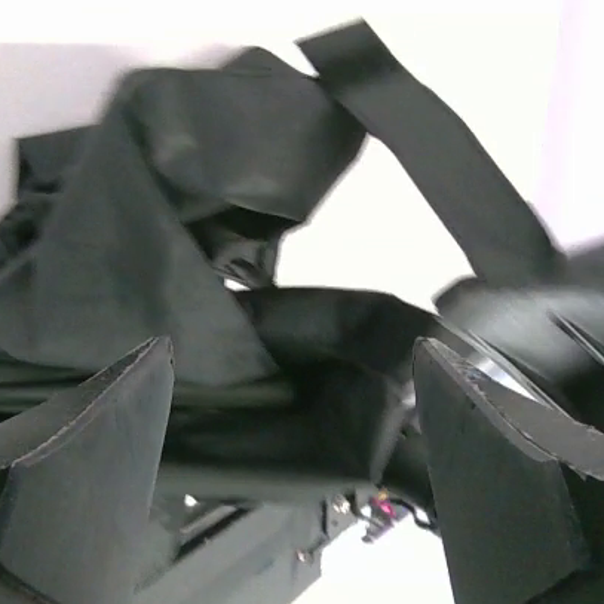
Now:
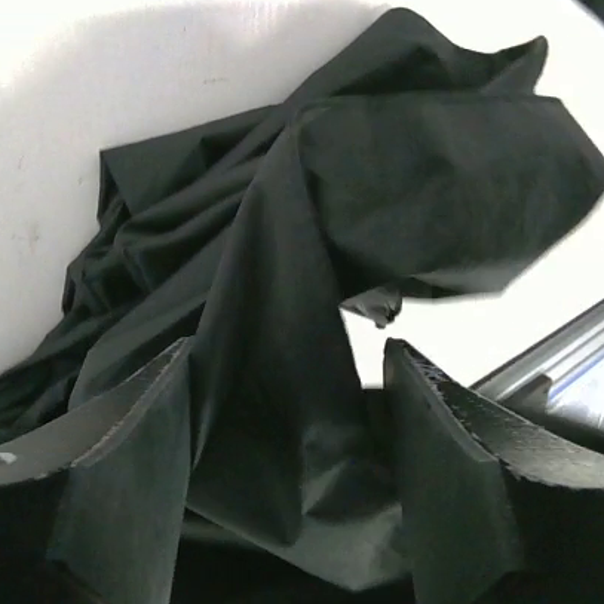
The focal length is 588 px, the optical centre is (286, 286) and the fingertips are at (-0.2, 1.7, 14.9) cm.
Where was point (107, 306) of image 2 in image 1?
[16, 251]
